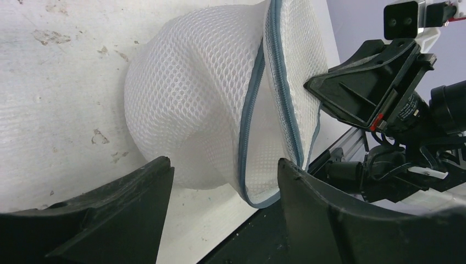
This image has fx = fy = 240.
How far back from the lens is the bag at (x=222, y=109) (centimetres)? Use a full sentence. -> The z-distance from the camera to the bag at (x=222, y=109) is 15.0 centimeters.
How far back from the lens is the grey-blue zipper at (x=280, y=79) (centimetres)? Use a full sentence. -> The z-distance from the camera to the grey-blue zipper at (x=280, y=79) is 14.9 centimeters.
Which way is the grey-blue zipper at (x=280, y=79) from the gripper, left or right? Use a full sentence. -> Relative to the end effector, the grey-blue zipper at (x=280, y=79) falls on the right.
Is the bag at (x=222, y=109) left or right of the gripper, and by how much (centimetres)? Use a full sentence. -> For the fingers to line up with the bag at (x=222, y=109), the hand should shift 0.1 centimeters to the left.
